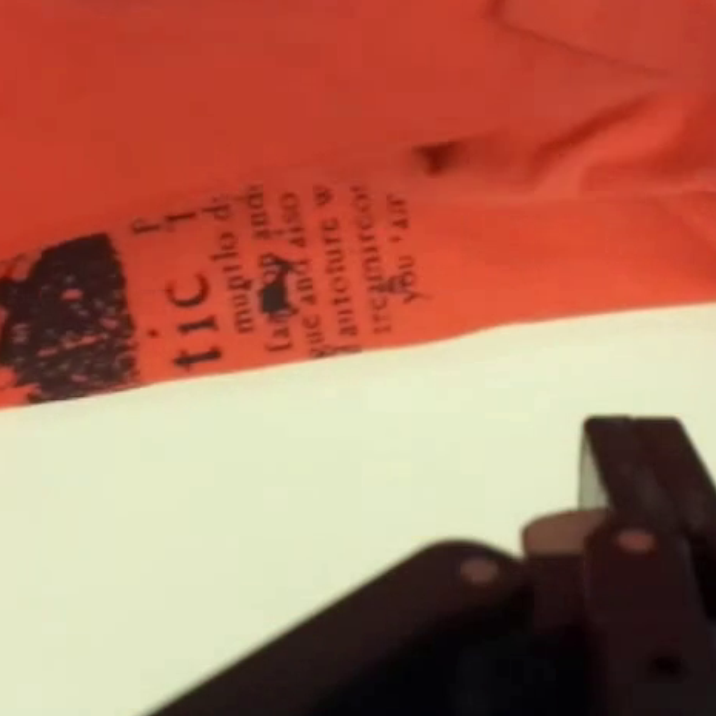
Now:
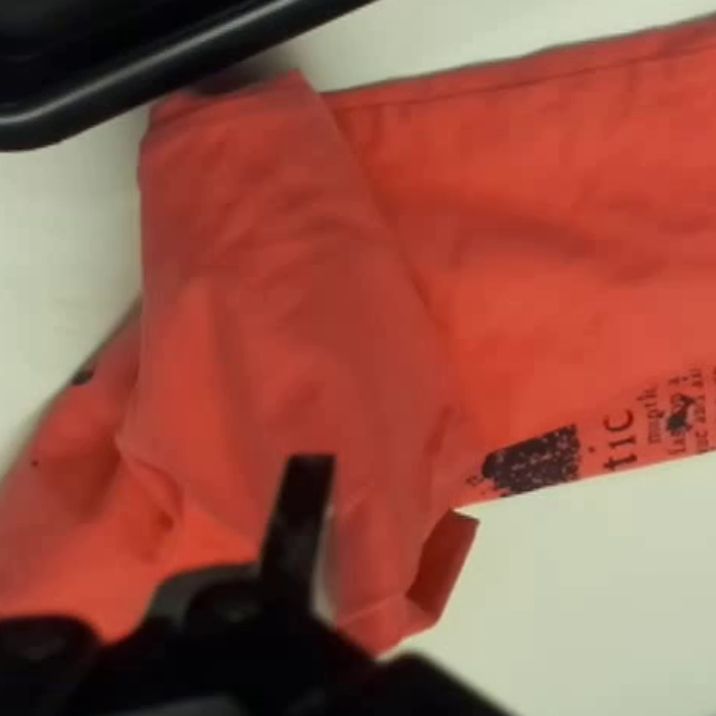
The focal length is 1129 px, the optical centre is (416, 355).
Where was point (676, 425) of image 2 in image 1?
[274, 305]
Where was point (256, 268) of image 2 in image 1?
out of view
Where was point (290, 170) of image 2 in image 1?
out of view
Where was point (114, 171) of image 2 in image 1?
out of view
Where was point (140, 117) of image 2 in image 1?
out of view
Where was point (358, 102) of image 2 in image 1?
out of view
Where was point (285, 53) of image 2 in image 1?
out of view
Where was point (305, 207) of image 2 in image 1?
out of view
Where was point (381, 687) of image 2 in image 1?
on the gripper
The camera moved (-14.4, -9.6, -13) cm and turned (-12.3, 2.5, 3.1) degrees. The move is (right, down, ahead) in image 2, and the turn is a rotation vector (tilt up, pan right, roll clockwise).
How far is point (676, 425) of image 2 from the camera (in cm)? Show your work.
Match in image 1: (274, 305)
Lens distortion: small
Without the rotation = (274, 305) rotated by (12.3, -2.5, -3.1) degrees = (209, 64)
Parallax in x = 209 - 676 = -467 px
Pixels from centre = 209 - 416 = -207 px
Depth = (focal length * move right - pixels from centre * move ahead) / parallax = (1129 * (-14.4) - (-207) * (-13)) / (-467) = (-16257.6 - 2691) / (-467) = -18948.6 / (-467) = 40.6 cm
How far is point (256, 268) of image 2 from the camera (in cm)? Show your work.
Match in image 1: out of view, so can't triangulate
Estimated depth ≈ 28.2 cm
